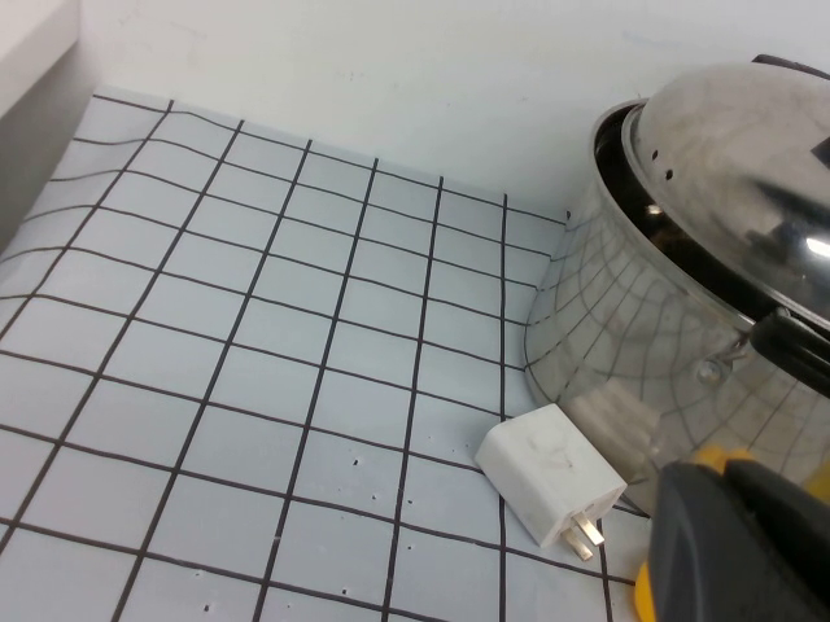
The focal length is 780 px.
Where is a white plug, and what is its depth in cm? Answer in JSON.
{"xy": [551, 490], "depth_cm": 35.6}
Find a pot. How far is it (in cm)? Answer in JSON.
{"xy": [649, 377], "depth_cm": 36.8}
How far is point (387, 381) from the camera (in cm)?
42.5
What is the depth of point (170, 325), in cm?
41.4
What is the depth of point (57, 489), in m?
0.329
